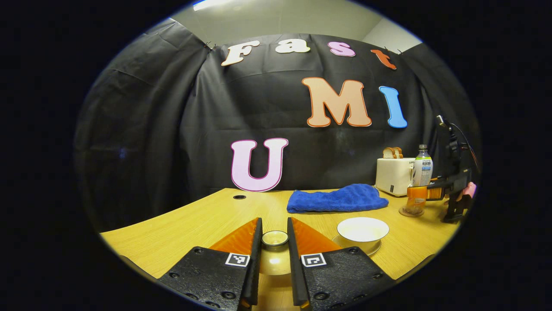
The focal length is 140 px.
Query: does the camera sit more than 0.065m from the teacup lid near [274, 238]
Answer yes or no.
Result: Yes
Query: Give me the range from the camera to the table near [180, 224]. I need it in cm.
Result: The camera is 24.1cm from the table near [180, 224].
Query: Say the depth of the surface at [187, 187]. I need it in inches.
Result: About 23.9in.
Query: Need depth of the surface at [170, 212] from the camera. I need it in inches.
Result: The depth is 11.6in.
